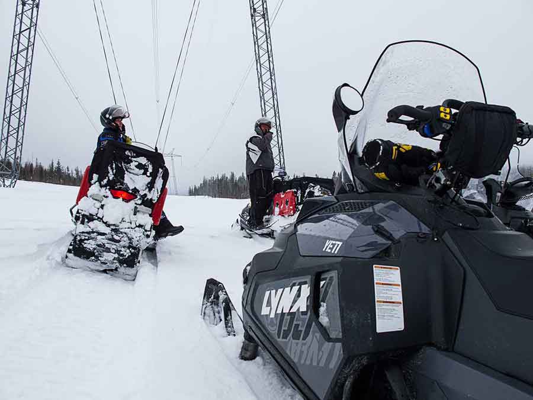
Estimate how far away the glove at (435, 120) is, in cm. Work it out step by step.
Edge pixels: (418, 125), (451, 125)
True size ~ 10.9 cm
Apparent size = 451 - 418 = 33 px
Focal length ~ 350 px
Depth = focal length * true size / apparent size = 350 * 10.9 / 33 = 115.6 cm
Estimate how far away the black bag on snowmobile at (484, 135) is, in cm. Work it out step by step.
Edge pixels: (495, 105), (465, 176)
True size ~ 24.2 cm
Apparent size = sqrt((495 - 465)**2 + (176 - 105)**2) = 77 px
Depth = focal length * true size / apparent size = 350 * 24.2 / 77 = 110.0 cm
